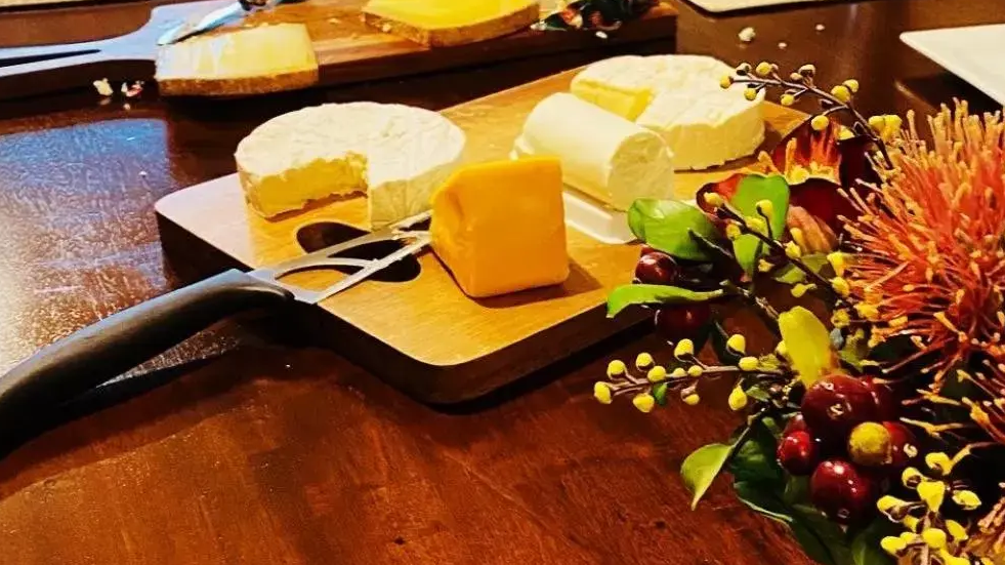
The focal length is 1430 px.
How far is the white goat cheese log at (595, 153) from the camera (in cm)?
87.1
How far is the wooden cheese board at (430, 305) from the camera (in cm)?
79.6
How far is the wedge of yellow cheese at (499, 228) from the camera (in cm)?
79.2
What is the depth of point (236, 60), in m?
1.09
